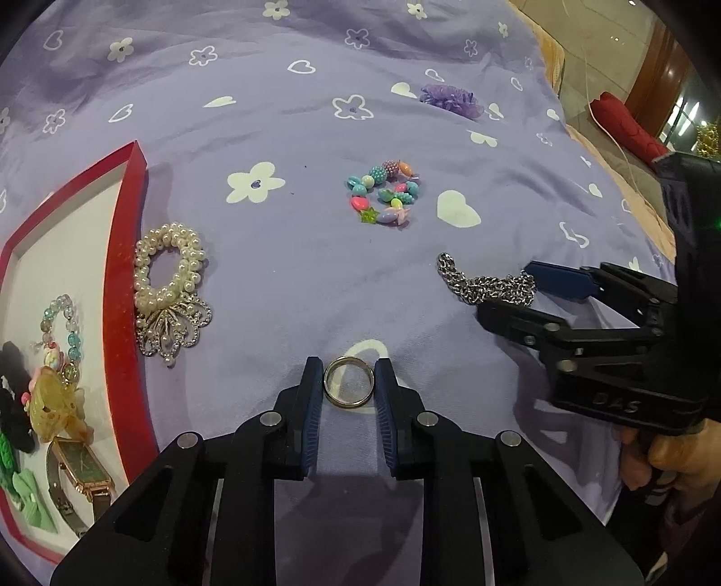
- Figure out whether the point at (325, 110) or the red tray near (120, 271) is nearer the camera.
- The red tray near (120, 271), it seems.
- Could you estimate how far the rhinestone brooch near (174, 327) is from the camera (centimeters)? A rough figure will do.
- Somewhere near 12 centimeters.
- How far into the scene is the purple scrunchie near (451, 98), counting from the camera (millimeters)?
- Around 259 millimeters.
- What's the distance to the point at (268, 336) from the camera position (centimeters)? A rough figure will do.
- 13 centimeters or so.
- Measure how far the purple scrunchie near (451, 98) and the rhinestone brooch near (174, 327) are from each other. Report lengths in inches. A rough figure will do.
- Roughly 14 inches in a straight line.
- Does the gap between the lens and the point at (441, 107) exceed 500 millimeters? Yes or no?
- no
